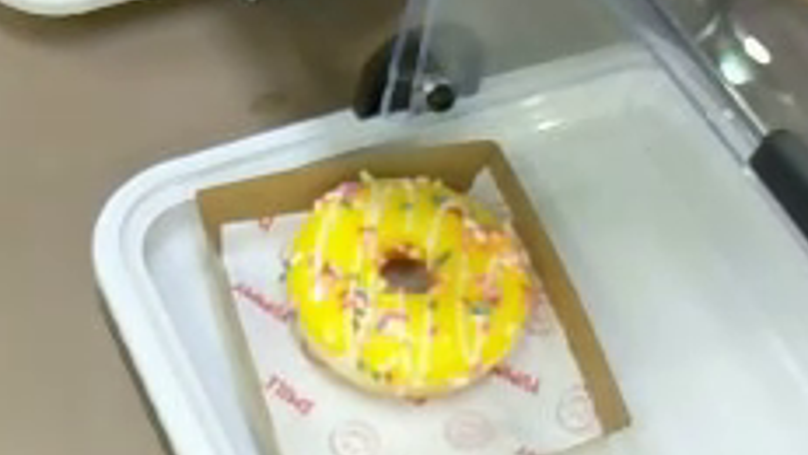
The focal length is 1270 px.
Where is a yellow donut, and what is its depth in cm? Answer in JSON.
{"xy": [407, 278], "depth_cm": 47.9}
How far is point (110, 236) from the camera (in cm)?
47.9
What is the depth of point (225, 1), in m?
0.595
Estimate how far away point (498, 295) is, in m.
0.478
